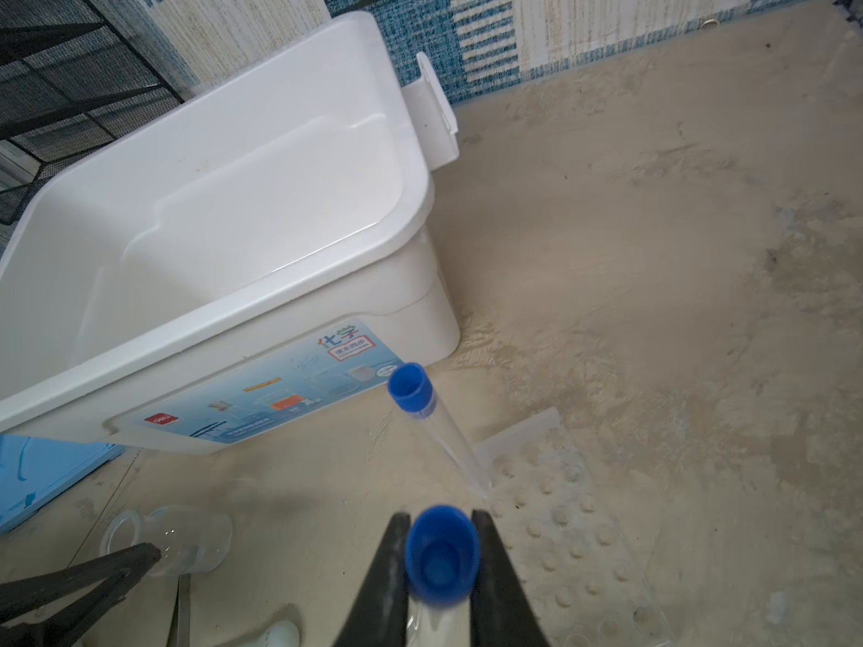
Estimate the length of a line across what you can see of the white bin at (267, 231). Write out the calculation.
True size ≈ 26.1 cm
Opposite edges: (124, 138), (257, 433)
Apparent size = √((257 − 124)² + (433 − 138)²) = 324 px
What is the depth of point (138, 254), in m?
0.372
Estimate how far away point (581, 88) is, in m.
0.430
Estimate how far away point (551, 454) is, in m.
0.269
